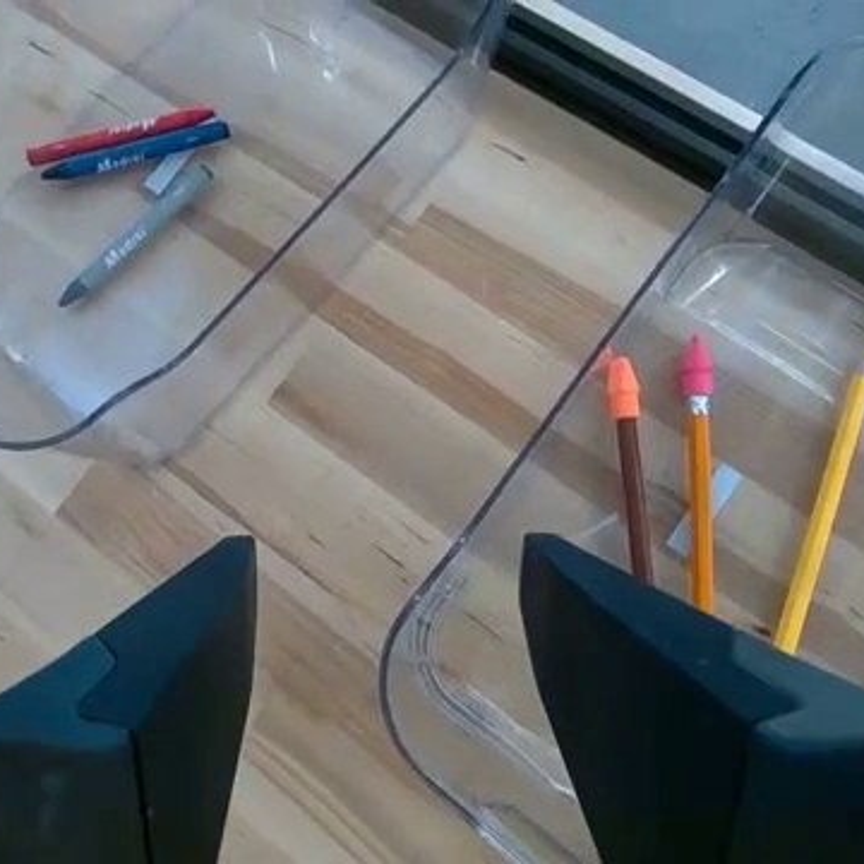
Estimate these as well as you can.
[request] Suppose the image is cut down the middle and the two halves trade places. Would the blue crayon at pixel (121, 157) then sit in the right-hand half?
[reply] yes
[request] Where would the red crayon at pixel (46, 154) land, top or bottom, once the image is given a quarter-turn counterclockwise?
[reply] bottom
